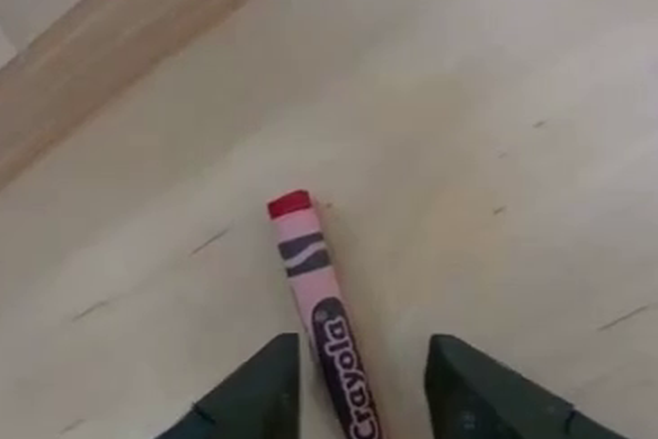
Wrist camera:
What side-to-side motion aligns the claw with the red crayon @ (342, 362)?
0.2 inches left.
